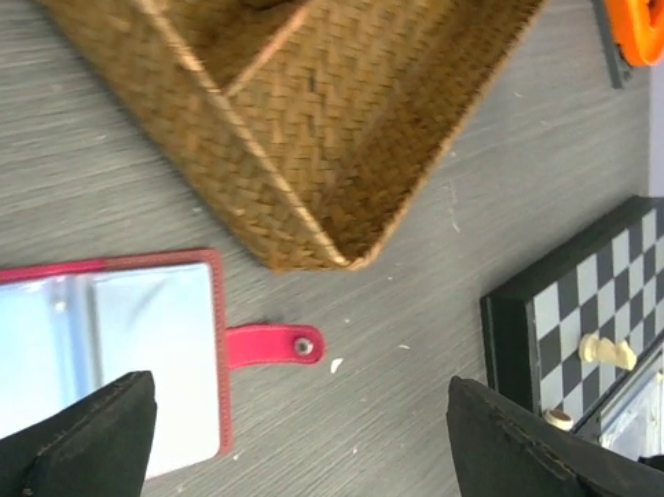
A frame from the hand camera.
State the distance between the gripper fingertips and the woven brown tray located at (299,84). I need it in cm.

21

